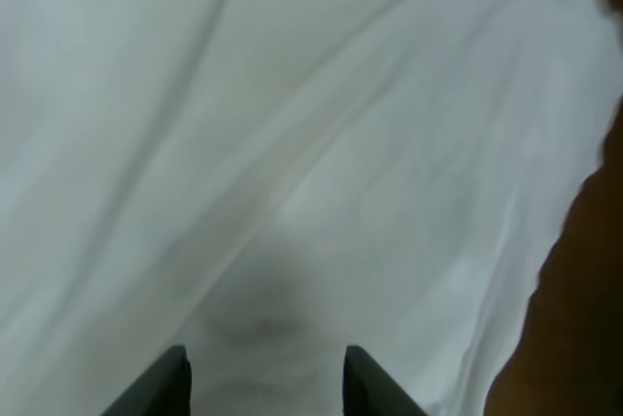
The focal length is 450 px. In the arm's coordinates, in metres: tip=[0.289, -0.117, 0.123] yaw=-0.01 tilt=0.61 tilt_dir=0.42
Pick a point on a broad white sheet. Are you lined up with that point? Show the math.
Broad white sheet: at (239, 156)
Going straight down, the gripper lands at: (109, 225)
Offset right in the image ≈ 0.068 m
Offset up in the image ≈ 0.029 m
Image right, in the arm's axes = (cos(yaw), sin(yaw)) = (cos(-0.01), sin(-0.01)) = (1.000, -0.010)
Image up, in the arm's axes = (-sin(yaw), cos(yaw)) = (0.010, 1.000)
Move = offset right · image right + offset up · image up = 0.068 · (1.000, -0.010) + 0.029 · (0.010, 1.000) = (0.068, 0.028) m
Target = tip + move = (0.289, -0.117) + (0.068, 0.028) = (0.357, -0.089) m
Distance to move = √(0.068² + 0.028²) = 0.074 m
Lined up (within 0.02 m)? 0.074 ≥ 0.02, so no
